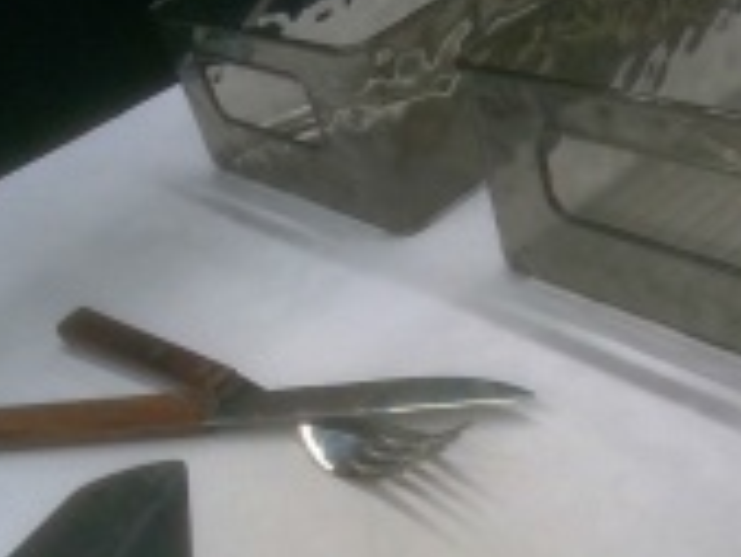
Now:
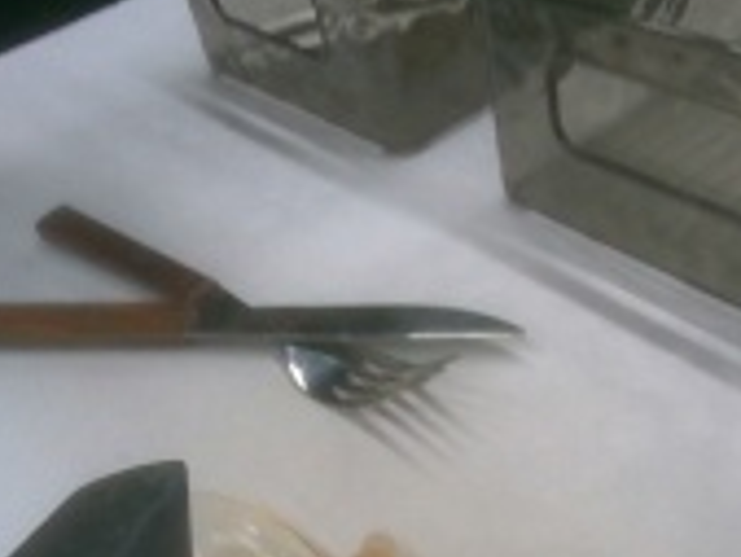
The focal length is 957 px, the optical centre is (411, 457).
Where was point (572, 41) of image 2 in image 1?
[557, 116]
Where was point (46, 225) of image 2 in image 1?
[66, 328]
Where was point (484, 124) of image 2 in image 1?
[481, 200]
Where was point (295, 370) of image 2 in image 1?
[315, 449]
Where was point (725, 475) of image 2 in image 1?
out of view
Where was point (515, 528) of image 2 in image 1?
out of view
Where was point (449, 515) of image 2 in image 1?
out of view
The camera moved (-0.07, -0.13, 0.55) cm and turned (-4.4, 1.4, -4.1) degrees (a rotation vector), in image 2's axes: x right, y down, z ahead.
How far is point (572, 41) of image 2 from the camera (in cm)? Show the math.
Match in image 1: (557, 116)
Lens distortion: small
With the camera's turn undone = (557, 116) rotated by (4.4, -1.4, 4.1) degrees = (565, 43)
Disparity in x = 565 - 572 = -7 px, too small to triangulate
Depth ≈ 25.8 cm
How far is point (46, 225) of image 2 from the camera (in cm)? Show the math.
Match in image 1: (66, 328)
Lens distortion: small
With the camera's turn undone = (66, 328) rotated by (4.4, -1.4, 4.1) degrees = (47, 225)
Disparity in x = 47 - 46 = 1 px, too small to triangulate
Depth ≈ 36.2 cm
